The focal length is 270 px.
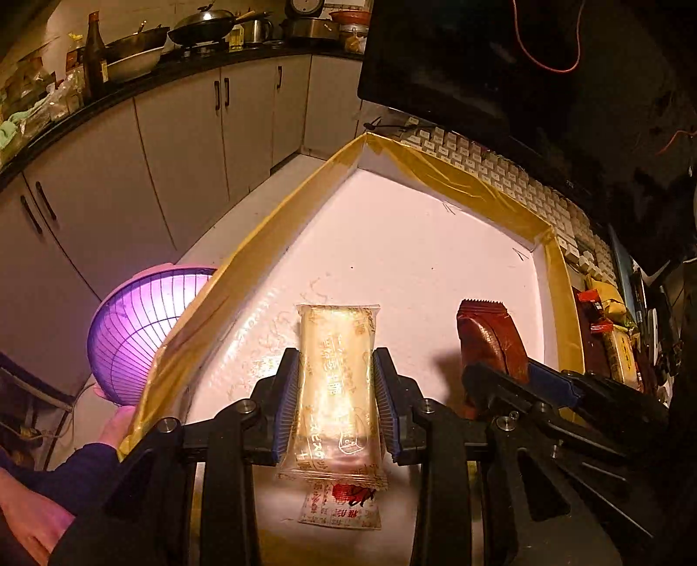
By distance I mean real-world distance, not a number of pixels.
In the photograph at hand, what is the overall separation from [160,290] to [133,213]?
61.2 centimetres

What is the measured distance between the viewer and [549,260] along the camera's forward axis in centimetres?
20.8

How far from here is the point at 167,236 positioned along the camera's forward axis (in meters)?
0.88

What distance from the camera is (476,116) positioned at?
0.926 ft

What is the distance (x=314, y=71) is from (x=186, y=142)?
0.92 metres

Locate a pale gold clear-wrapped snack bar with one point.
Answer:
(337, 382)

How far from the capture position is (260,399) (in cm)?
8.3

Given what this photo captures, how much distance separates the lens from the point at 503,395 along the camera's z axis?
0.09 metres

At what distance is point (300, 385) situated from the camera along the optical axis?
110 millimetres

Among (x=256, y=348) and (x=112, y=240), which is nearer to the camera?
(x=256, y=348)

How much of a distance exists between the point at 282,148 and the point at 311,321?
1521 millimetres

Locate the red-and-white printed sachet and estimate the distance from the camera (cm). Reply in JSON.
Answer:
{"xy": [342, 502], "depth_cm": 9.2}

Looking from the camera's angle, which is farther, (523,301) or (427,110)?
(427,110)

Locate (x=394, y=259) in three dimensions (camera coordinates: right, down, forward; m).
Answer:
(0.043, -0.020, 0.197)

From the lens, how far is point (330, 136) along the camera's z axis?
1.50 m

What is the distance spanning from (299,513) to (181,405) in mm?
78

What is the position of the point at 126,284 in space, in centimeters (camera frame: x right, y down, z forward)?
(-29.4, -0.1, 29.1)

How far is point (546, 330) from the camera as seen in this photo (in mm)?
179

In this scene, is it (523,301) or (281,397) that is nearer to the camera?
(281,397)
